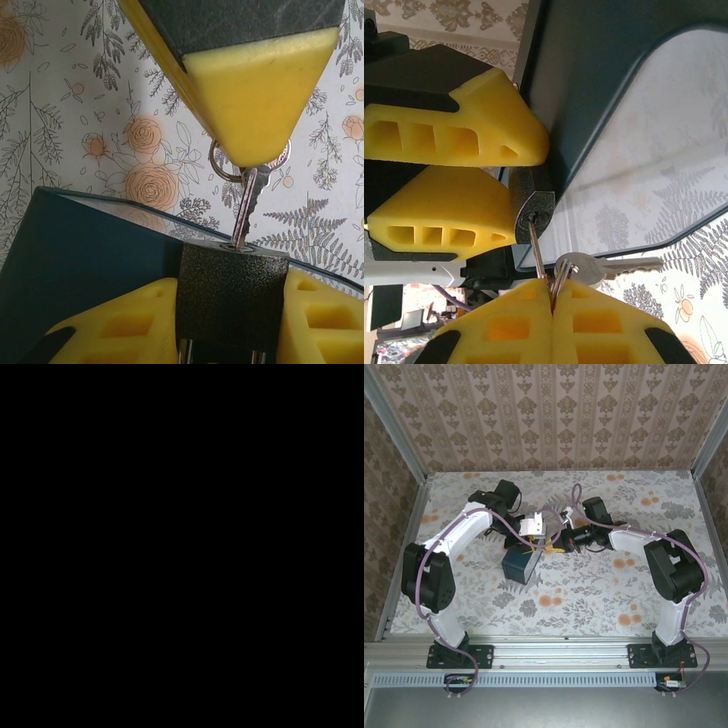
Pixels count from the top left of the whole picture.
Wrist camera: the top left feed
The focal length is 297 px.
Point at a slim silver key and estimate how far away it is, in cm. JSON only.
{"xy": [246, 208], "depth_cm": 9.2}
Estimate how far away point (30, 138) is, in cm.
22.9
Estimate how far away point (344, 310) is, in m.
0.070
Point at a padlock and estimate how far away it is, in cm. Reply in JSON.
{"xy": [232, 303], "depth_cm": 8.3}
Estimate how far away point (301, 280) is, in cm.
8.4
